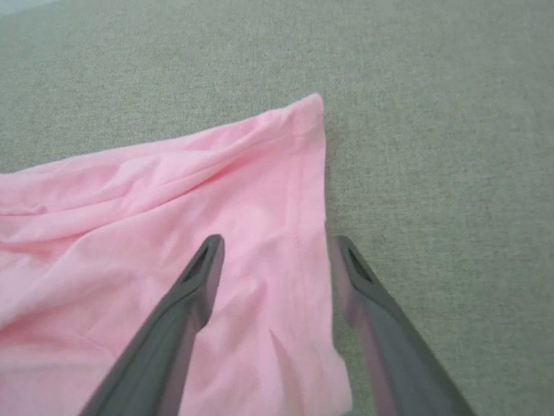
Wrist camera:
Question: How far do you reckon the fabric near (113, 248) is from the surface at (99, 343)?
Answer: 1.8 inches.

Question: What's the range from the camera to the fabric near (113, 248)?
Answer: 5.6 inches.

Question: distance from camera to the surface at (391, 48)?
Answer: 7.7 inches.

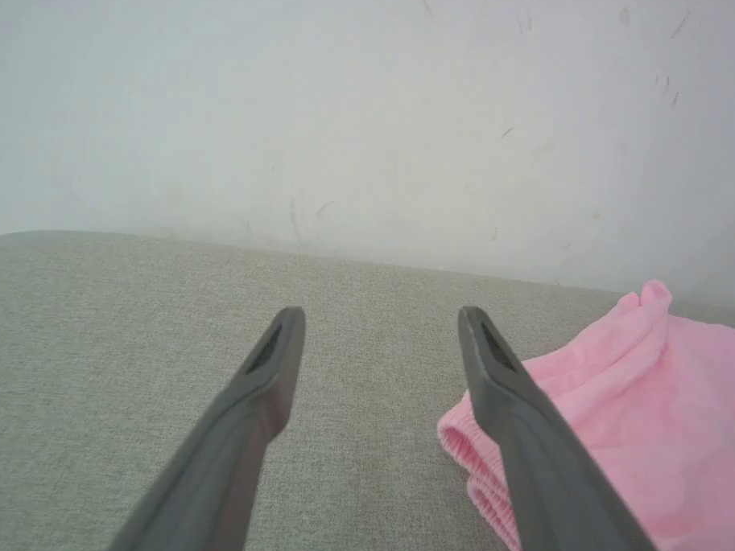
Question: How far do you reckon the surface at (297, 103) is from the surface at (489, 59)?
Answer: 8.2 inches.

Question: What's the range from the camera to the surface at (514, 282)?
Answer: 15.9 inches.

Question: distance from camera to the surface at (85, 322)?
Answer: 10.9 inches.

